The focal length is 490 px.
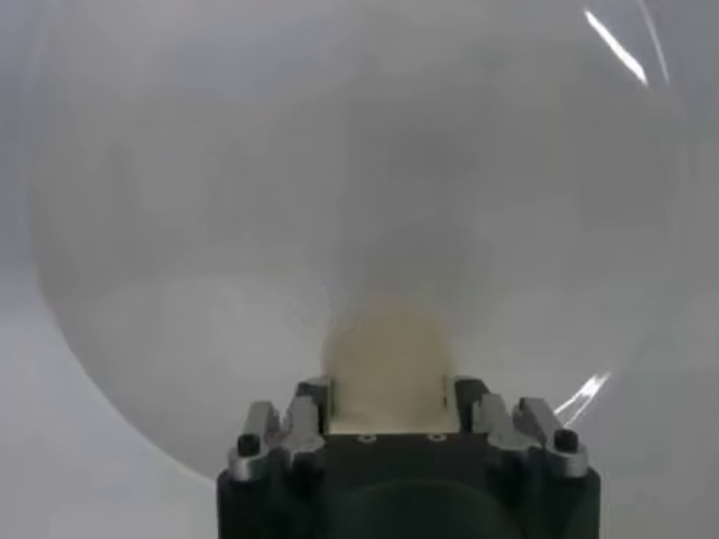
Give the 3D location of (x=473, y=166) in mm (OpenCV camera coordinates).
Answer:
(59, -53, 248)

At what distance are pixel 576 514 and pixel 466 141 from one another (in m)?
0.17

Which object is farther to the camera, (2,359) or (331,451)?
(2,359)

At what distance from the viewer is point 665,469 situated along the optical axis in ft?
0.96

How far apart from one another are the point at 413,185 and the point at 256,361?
12.0 centimetres

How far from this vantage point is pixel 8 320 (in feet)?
0.77

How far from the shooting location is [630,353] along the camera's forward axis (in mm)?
274

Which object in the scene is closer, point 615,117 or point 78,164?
point 78,164

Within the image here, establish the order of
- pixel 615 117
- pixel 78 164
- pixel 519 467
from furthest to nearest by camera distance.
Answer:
pixel 615 117
pixel 78 164
pixel 519 467

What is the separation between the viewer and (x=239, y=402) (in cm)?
25.1

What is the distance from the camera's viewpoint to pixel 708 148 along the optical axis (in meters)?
0.26

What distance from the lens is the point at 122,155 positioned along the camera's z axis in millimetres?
226

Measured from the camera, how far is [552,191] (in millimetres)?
255

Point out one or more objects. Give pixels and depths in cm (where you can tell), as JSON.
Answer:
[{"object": "plate", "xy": [264, 191], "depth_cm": 23.8}, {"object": "baozi", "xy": [390, 353]}]

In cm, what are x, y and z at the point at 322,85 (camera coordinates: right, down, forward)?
(-1.7, -8.8, 23.3)

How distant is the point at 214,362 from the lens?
0.25 meters

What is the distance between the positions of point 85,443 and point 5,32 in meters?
0.20

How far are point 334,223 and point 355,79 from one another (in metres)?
0.07
